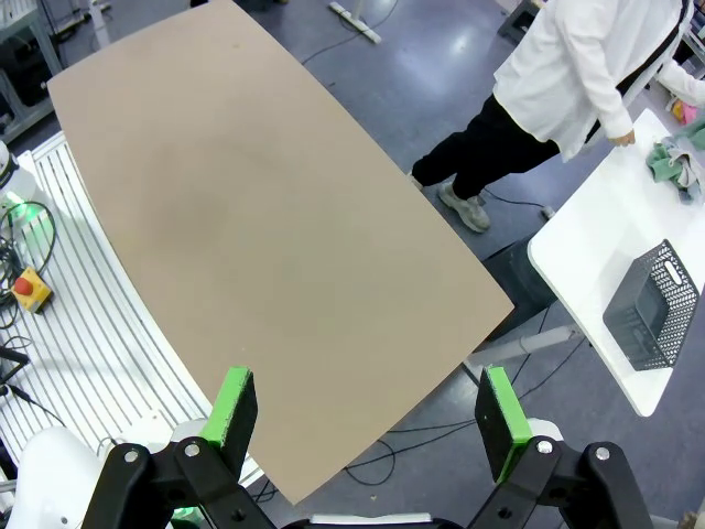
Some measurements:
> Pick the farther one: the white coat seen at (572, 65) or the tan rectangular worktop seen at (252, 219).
white coat
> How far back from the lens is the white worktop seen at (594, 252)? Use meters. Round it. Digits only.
0.93
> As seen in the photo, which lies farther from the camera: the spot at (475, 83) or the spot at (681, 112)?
spot at (681, 112)
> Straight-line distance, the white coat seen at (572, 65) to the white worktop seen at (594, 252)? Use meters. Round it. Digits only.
0.52
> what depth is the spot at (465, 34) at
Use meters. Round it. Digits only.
2.53
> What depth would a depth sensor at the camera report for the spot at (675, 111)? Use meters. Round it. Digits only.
3.10
